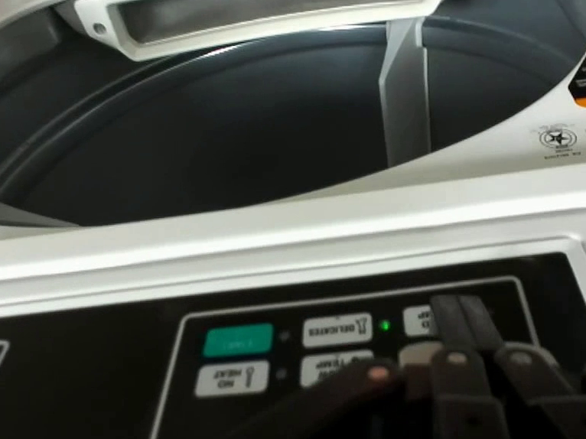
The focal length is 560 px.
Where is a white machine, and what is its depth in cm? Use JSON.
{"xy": [349, 218], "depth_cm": 22.7}
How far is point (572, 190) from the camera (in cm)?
22.0
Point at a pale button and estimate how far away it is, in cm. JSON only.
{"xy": [417, 323], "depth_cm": 18.8}
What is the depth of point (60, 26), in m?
0.583
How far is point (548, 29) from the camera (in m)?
0.601
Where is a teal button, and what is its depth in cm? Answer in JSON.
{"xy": [237, 340], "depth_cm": 19.3}
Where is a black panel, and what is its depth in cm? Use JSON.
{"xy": [66, 408], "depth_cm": 18.4}
